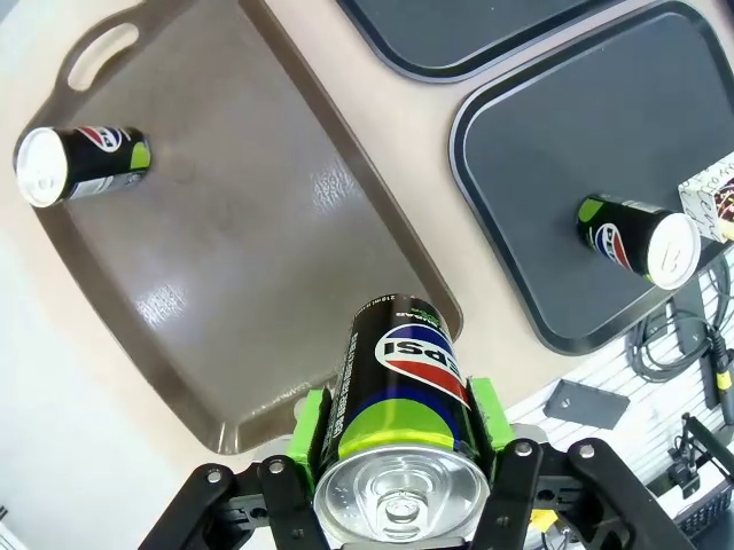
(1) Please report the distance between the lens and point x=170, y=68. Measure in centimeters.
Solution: 28.1
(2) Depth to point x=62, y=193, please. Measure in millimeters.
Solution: 205
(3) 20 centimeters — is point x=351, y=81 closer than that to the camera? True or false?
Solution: False.
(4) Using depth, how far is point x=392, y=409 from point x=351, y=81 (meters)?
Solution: 0.275
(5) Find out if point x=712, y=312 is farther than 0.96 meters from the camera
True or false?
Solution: False.
